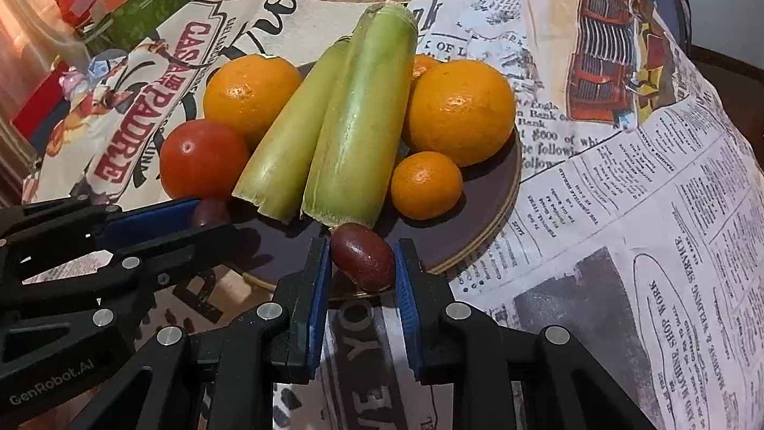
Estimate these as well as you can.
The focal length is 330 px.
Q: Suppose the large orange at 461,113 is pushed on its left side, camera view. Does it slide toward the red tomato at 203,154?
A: No.
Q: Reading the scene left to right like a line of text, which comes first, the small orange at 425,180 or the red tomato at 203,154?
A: The red tomato.
